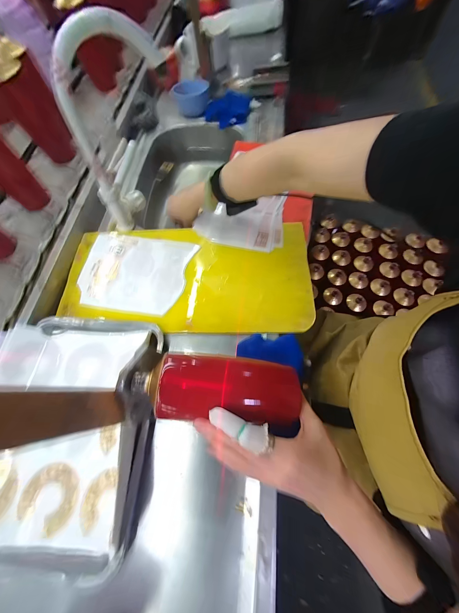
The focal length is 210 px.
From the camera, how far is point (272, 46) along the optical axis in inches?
34.05

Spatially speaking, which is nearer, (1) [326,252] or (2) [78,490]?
(2) [78,490]

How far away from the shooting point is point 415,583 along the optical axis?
0.196m

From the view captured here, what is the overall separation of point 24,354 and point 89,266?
0.679 feet

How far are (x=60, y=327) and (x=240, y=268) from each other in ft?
1.214

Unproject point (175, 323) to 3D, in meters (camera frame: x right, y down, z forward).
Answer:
(-0.102, 0.032, 0.398)

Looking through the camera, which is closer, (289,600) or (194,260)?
(194,260)

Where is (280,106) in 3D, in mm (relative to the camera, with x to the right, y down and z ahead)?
(156, -617, 651)

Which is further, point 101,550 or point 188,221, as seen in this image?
point 188,221

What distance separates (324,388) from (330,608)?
930 millimetres

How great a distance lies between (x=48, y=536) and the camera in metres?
0.288

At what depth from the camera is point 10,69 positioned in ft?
1.404

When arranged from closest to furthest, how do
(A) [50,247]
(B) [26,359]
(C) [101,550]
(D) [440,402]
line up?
(D) [440,402] → (C) [101,550] → (B) [26,359] → (A) [50,247]

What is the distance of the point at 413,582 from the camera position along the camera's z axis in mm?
197

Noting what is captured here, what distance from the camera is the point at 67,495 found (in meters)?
0.313

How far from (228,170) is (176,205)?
165mm

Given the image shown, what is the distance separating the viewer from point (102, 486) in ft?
1.036

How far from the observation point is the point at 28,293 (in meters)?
0.430

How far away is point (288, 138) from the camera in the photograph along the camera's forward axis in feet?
0.913

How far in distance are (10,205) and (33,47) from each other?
1.662ft

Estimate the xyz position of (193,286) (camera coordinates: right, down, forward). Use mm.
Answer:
(-72, -40, 424)

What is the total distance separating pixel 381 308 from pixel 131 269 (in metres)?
0.890

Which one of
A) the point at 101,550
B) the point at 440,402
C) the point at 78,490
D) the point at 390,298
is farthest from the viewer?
the point at 390,298
